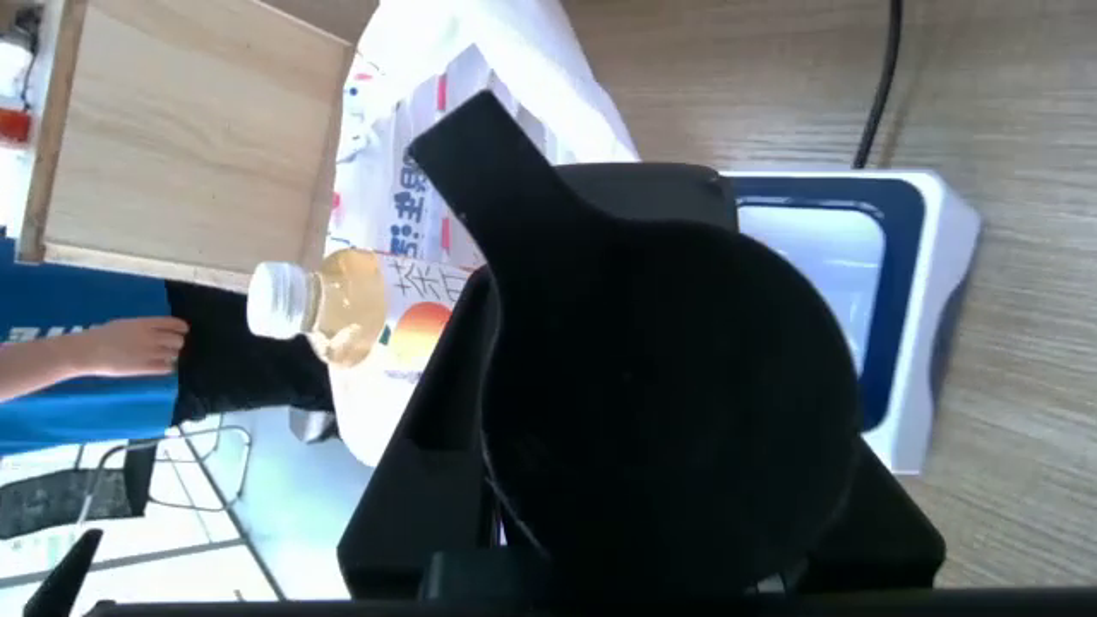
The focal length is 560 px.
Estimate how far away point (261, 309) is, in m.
0.282
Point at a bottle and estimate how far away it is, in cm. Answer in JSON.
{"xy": [364, 305], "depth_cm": 30.2}
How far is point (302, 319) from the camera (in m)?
0.289
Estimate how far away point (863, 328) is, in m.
0.194
